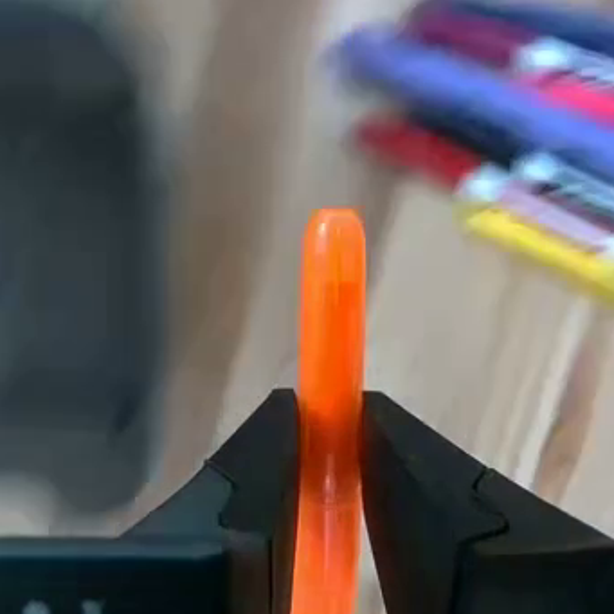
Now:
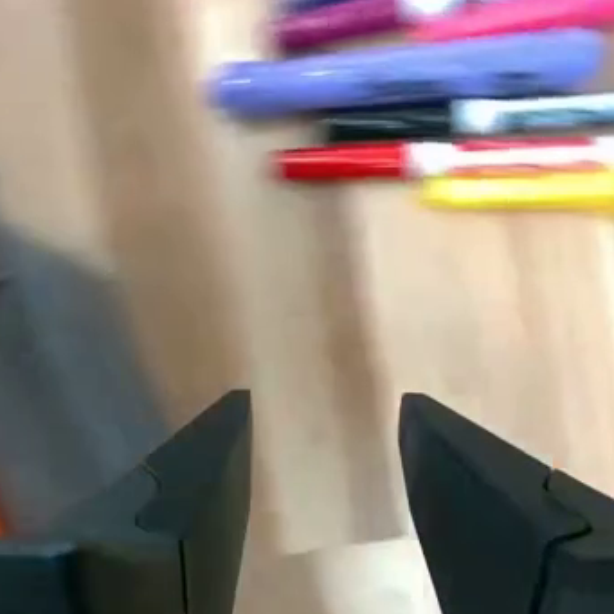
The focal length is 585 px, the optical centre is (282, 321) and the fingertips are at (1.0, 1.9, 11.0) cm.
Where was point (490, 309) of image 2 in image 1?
[466, 325]
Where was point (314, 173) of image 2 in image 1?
[385, 150]
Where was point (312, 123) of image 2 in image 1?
[403, 107]
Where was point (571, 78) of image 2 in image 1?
out of view
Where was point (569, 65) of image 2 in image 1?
out of view
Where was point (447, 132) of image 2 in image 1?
[509, 167]
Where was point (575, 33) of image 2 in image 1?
out of view
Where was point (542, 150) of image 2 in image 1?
[571, 218]
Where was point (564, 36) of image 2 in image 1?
out of view
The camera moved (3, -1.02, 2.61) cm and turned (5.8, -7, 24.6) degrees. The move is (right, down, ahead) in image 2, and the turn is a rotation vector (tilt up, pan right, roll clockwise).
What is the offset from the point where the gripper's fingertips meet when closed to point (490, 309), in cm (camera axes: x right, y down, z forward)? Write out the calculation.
Same point in image 1: (466, 325)
Lens distortion: small
Without the rotation = (466, 325) rotated by (-5.8, 7, -24.6) degrees = (542, 288)
Parallax in x = 542 - 490 = 52 px
Pixels from centre = 542 - 282 = 260 px
Depth = (focal length * move right - pixels from centre * move ahead) / parallax = (585 * 3 - 260 * 2.61) / 52 = (1755 - 678.6) / 52 = 1076.4 / 52 = 20.7 cm
Right of the camera = (x - centre x) * depth / focal length = (490 - 282) * 20.7 / 585 = 7.4 cm
Down from the camera = (y - centre y) * depth / focal length = (309 - 321) * 20.7 / 585 = -0.4 cm
Offset = (right, down, depth) - fingertips = (7.4, -0.4, 20.7) - (1.0, 1.9, 11.0) = (6.4, -2.3, 9.7) cm
If I closed now, would that point be between the fingertips? no
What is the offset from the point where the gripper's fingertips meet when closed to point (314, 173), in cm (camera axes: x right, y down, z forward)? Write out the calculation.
Same point in image 1: (385, 150)
Lens distortion: small
Without the rotation = (385, 150) rotated by (-5.8, 7, -24.6) degrees = (386, 166)
Parallax in x = 386 - 314 = 72 px
Pixels from centre = 386 - 282 = 104 px
Depth = (focal length * move right - pixels from centre * move ahead) / parallax = (585 * 3 - 104 * 2.61) / 72 = (1755 - 271.44) / 72 = 1483.56 / 72 = 20.6 cm
Right of the camera = (x - centre x) * depth / focal length = (314 - 282) * 20.6 / 585 = 1.1 cm
Down from the camera = (y - centre y) * depth / focal length = (173 - 321) * 20.6 / 585 = -5.2 cm
Offset = (right, down, depth) - fingertips = (1.1, -5.2, 20.6) - (1.0, 1.9, 11.0) = (0.1, -7.1, 9.6) cm
If I closed now, would that point be between the fingertips? no
